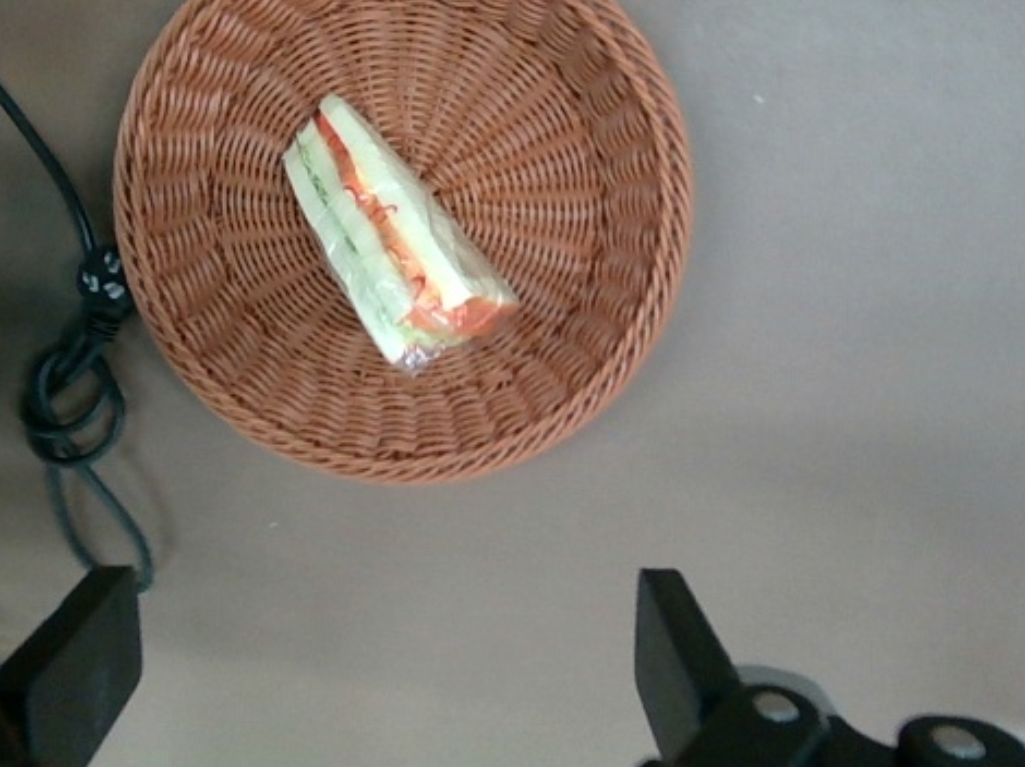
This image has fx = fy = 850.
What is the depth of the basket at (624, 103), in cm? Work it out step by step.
Physical span ≈ 29.1 cm
Edge pixels: (114, 195), (692, 195)
Span in pixels = 692 − 114 = 578 px
Depth = focal length × physical span ÷ span in pixels = 850 × 29.1 ÷ 578 = 42.8 cm
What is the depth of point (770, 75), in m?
0.46
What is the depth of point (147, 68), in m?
0.41
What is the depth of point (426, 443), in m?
0.47
